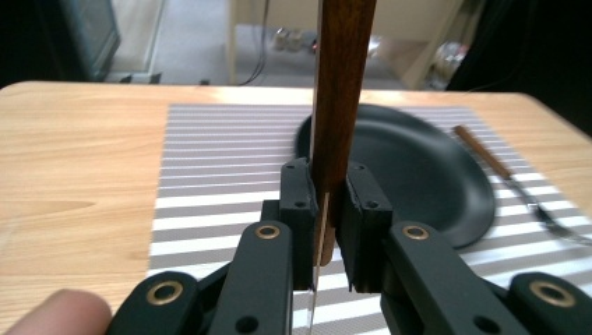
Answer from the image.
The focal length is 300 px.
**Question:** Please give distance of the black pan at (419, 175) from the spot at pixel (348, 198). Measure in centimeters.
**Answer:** 27.7 cm

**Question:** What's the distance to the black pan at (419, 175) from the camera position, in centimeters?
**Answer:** 33.5 cm

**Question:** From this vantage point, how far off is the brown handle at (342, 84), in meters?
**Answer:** 0.072 m

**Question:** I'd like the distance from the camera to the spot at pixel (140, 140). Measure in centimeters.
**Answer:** 31.8 cm

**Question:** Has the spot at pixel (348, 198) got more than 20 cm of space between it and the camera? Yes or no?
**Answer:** no

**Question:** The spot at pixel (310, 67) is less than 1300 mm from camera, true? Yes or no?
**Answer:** no

